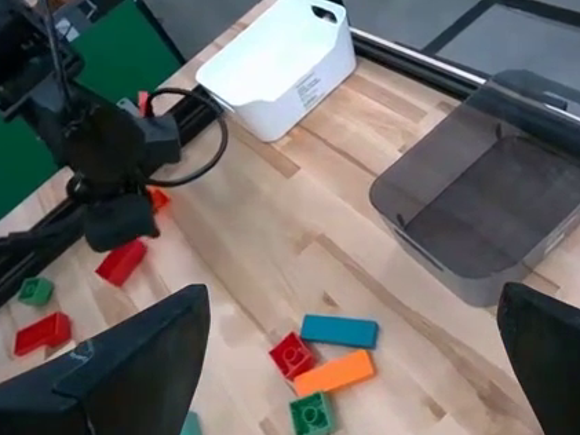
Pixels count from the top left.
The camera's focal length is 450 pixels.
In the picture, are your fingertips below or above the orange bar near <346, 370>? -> In the picture, the fingertips are above the orange bar near <346, 370>.
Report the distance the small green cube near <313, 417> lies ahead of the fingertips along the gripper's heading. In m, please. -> 0.211 m in the pointing direction.
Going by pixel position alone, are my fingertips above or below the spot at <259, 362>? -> The fingertips appear above the spot at <259, 362> in the frame.
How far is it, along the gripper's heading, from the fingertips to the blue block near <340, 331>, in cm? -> 26.5 cm or so.
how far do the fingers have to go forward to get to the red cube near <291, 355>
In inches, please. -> Approx. 10.2 in.
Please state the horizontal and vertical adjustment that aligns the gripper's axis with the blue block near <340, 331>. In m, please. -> The gripper should go 0.006 m to the right and 0.178 m down.
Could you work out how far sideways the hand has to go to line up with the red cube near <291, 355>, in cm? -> 4.1 cm to the left, roughly.
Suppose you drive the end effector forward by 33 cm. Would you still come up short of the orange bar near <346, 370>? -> nope
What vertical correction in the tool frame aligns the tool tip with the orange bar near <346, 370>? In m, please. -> For the arm to point straight at the orange bar near <346, 370>, its up/down shift in the gripper's frame is 0.199 m down.
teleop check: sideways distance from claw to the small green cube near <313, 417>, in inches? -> It comes to 0.7 in to the left.
